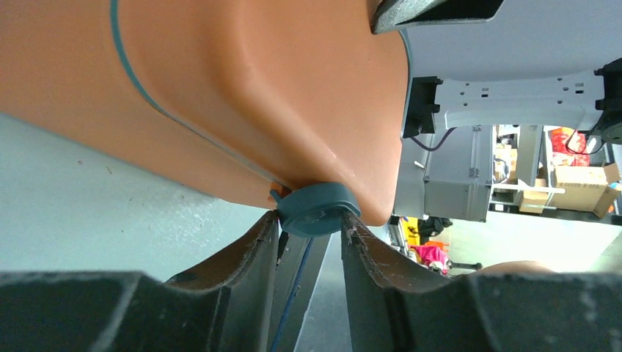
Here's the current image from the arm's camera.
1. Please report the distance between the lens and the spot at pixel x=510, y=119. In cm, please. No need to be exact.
44cm from the camera.
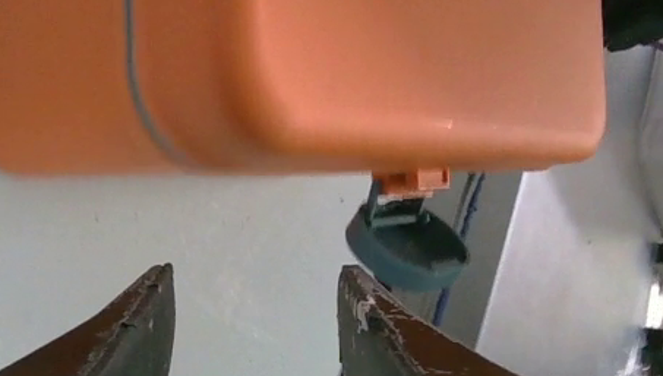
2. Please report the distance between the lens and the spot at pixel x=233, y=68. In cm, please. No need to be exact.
12cm from the camera.
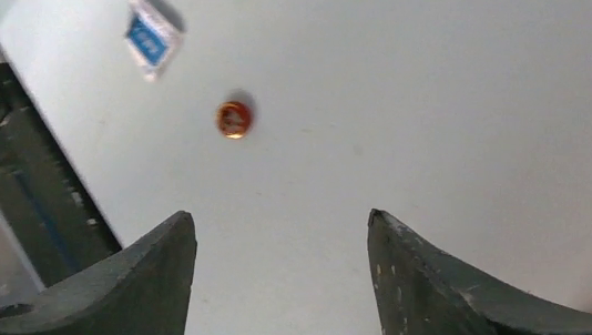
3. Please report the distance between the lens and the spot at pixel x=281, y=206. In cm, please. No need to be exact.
34cm from the camera.
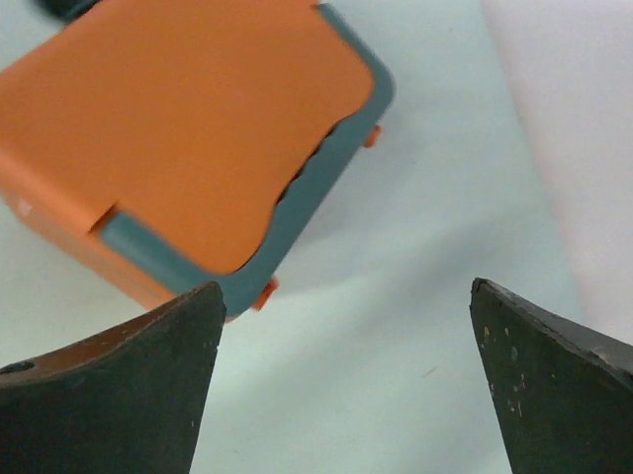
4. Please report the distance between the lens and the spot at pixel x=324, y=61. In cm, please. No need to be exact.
26cm from the camera.
